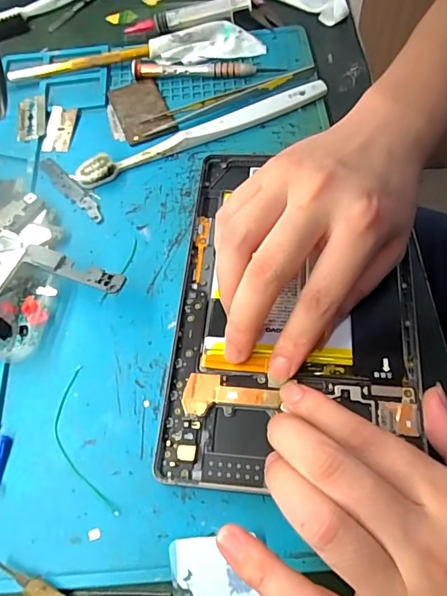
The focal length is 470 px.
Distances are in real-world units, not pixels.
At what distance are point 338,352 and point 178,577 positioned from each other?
13.1 centimetres

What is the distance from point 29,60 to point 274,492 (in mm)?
373

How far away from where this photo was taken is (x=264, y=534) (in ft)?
0.700

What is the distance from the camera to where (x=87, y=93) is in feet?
1.164

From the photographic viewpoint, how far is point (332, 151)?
237 millimetres

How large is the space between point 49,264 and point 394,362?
0.195 metres

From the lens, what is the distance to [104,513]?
22.2cm

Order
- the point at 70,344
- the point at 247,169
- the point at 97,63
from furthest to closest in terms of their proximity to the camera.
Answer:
the point at 97,63, the point at 247,169, the point at 70,344

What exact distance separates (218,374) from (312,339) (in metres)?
0.053

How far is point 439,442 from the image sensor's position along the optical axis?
0.211 m

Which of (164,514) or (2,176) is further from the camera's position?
(2,176)

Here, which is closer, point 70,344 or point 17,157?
point 70,344

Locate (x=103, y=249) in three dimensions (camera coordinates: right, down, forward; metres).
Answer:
(-0.076, -0.030, 0.292)

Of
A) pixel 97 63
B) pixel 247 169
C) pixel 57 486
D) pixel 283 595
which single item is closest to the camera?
pixel 283 595

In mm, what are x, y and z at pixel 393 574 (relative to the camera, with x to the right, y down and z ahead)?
(60, 99, 166)

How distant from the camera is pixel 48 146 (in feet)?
1.092

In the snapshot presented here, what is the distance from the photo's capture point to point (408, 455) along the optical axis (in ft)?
0.624

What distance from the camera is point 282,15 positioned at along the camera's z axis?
380 mm

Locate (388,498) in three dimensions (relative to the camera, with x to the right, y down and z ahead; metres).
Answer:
(0.062, 0.075, 0.174)

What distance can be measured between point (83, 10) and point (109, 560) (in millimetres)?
427

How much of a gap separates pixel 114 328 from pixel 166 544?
116mm

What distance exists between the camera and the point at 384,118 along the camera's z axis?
26.0cm
